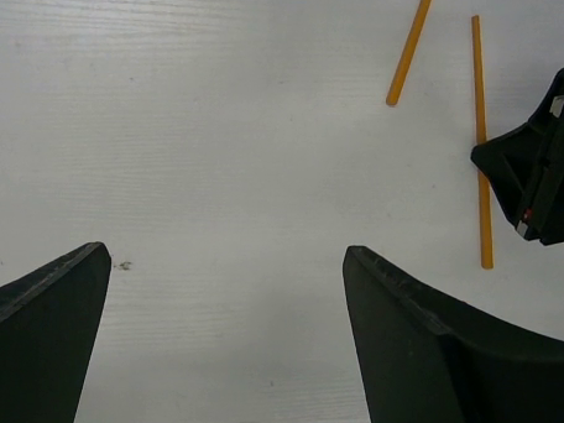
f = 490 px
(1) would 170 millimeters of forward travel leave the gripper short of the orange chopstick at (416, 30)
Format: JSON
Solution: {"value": true}
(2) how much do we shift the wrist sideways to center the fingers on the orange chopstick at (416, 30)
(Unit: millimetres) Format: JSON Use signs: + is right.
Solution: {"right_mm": 127}
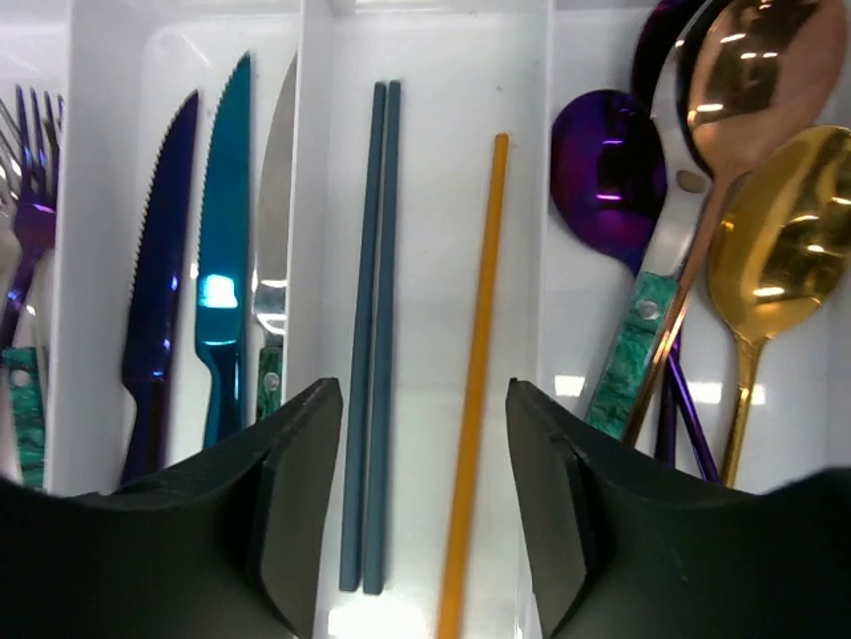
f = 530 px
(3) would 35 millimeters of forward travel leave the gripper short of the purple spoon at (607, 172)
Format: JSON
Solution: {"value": true}
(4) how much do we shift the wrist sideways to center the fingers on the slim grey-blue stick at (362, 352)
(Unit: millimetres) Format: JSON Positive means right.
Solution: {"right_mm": -22}
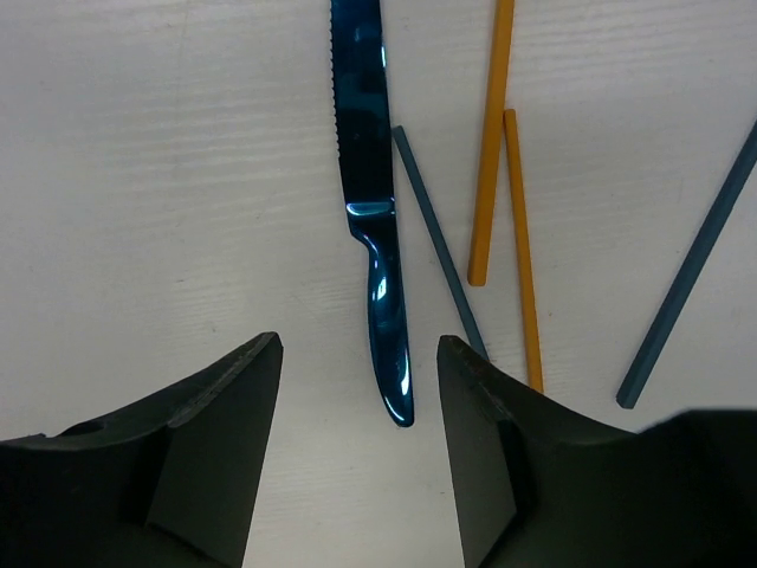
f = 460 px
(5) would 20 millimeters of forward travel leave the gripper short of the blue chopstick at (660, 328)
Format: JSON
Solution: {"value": true}
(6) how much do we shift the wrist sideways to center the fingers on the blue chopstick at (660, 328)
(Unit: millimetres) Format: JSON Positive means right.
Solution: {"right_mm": 136}
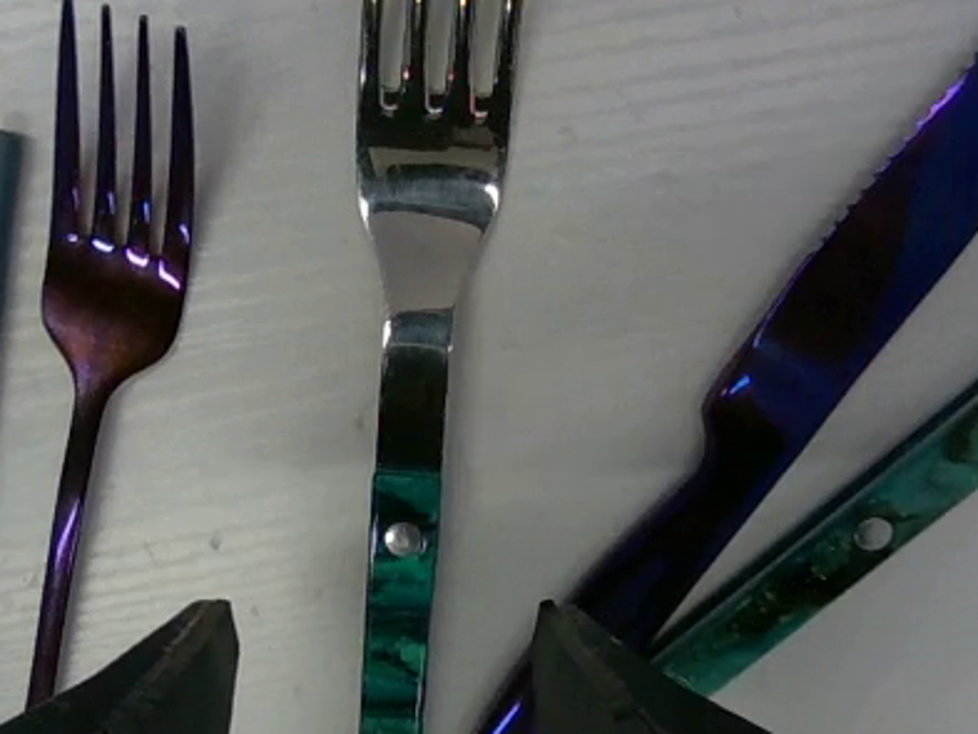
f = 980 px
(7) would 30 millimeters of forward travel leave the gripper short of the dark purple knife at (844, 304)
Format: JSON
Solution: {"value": true}
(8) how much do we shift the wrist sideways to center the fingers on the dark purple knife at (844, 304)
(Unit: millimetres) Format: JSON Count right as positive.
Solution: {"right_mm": 75}
